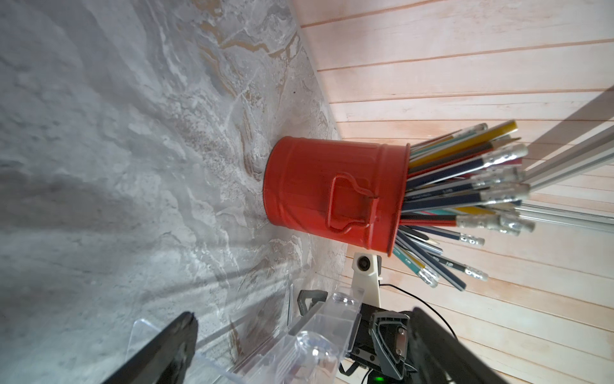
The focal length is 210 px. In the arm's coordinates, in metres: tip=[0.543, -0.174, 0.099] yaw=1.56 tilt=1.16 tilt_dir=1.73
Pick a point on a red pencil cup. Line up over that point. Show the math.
Red pencil cup: pixel (331, 192)
Going straight down, the gripper lands at: (170, 274)
Error right in the picture: about 0.086 m
Error up in the picture: about 0.030 m
Picture right, in the arm's axes = (cos(yaw), sin(yaw)) = (cos(1.56), sin(1.56)) = (0.011, 1.000)
Picture up, in the arm's axes = (-sin(yaw), cos(yaw)) = (-1.000, 0.011)
Move = error right * picture right + error up * picture up = 0.086 * (0.011, 1.000) + 0.030 * (-1.000, 0.011) = (-0.029, 0.086) m
New position = tip + move = (0.543, -0.174) + (-0.029, 0.086) = (0.514, -0.088) m
Length of the move = sqrt((-0.029)^2 + 0.086^2) = 0.091 m
Already lined up (within 0.02 m)? 0.091 >= 0.02, so no
